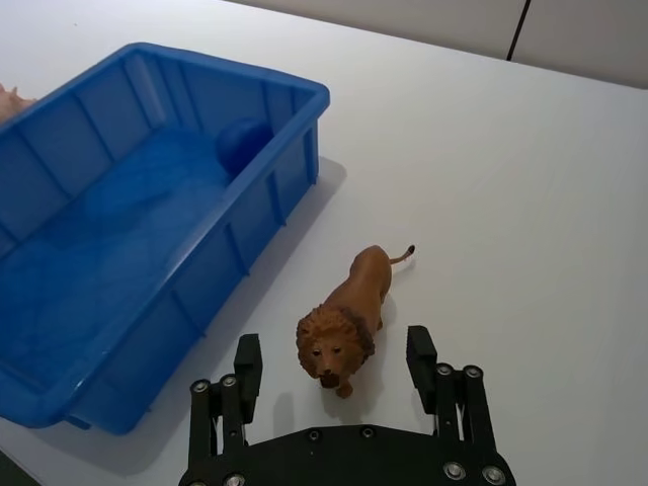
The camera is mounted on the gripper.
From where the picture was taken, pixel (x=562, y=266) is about 25.6 centimetres away.
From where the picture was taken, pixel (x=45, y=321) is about 24.1 centimetres away.
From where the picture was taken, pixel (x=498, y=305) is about 24.0 centimetres away.
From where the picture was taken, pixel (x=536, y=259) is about 26.0 centimetres away.
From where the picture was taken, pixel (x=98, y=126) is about 30.2 centimetres away.
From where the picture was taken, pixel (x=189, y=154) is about 33.4 centimetres away.
